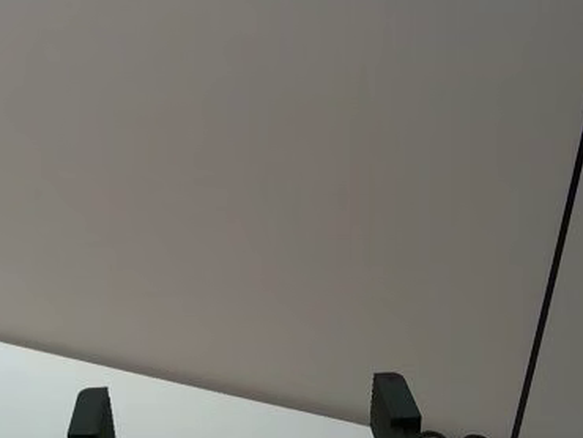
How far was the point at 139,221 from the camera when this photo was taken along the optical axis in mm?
471

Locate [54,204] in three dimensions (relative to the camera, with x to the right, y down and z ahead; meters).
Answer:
(-0.189, -0.012, 0.479)

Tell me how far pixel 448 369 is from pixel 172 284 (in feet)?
0.717

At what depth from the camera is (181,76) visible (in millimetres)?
409

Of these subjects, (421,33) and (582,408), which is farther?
(582,408)

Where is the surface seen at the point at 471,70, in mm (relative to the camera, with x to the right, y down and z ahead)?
(104, -86, 373)

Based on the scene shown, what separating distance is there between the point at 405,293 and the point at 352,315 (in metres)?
0.043

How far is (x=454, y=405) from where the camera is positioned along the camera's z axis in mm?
469

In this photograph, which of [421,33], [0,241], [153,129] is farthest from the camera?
[0,241]

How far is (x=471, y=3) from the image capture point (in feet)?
1.174

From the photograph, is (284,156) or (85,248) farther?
(85,248)

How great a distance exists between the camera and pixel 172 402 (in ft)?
1.506

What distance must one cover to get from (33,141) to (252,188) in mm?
173

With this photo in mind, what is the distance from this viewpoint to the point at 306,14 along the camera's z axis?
37.7 cm

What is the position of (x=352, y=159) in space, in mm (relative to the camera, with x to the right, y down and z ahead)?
(39, -38, 413)

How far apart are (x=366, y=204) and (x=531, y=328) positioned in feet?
0.475

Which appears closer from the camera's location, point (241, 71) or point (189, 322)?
point (241, 71)

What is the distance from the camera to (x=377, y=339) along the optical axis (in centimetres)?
46.7

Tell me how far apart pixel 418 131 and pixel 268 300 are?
6.73 inches

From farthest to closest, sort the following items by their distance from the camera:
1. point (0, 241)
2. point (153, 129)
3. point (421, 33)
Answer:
point (0, 241), point (153, 129), point (421, 33)

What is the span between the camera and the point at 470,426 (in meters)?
0.471

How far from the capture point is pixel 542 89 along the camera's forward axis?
370mm

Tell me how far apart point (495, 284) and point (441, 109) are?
0.130 metres
